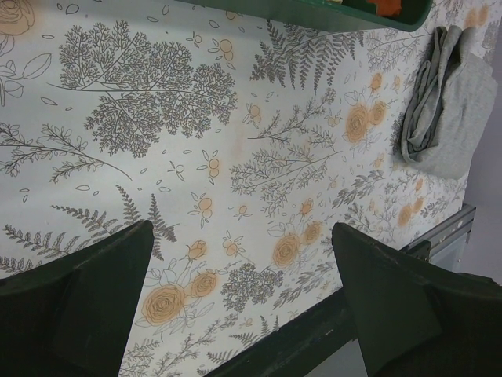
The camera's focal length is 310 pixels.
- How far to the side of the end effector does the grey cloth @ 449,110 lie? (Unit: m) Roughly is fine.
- right by 0.28m
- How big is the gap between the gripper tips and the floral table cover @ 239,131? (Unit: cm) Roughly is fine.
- 14cm
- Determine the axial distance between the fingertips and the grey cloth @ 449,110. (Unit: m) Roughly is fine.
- 0.27m
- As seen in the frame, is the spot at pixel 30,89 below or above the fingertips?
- above
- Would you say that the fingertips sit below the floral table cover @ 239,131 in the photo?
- yes
